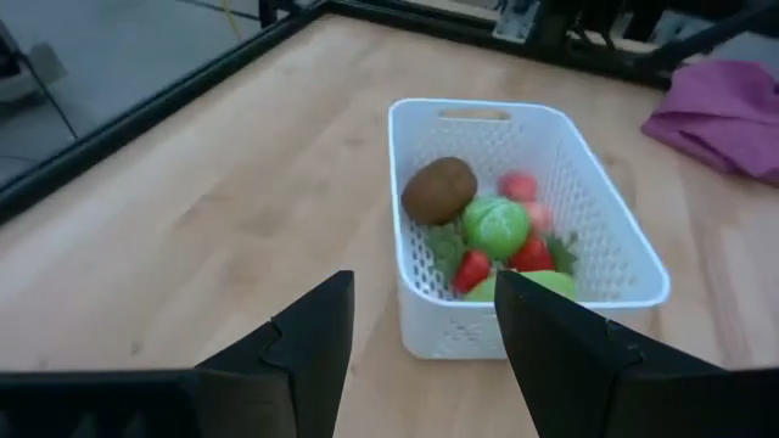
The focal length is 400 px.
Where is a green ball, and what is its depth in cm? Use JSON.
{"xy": [496, 219], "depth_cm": 29.1}
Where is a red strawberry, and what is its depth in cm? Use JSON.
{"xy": [471, 273], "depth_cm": 27.6}
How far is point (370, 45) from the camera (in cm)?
57.4
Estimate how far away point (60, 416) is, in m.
0.04
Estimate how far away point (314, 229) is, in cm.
32.7
